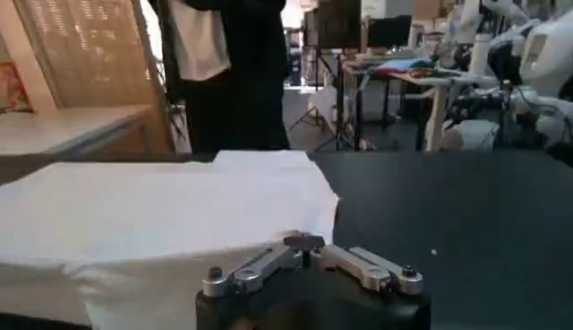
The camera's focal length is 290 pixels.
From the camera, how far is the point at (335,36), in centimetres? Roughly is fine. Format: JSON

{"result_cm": 212}

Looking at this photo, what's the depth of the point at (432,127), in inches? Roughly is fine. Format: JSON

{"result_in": 65}

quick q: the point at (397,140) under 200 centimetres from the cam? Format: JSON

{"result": false}

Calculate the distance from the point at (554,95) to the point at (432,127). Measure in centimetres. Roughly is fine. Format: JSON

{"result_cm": 63}

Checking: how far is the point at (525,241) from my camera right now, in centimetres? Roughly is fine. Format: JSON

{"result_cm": 34}

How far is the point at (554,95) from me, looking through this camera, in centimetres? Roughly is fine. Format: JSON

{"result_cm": 153}

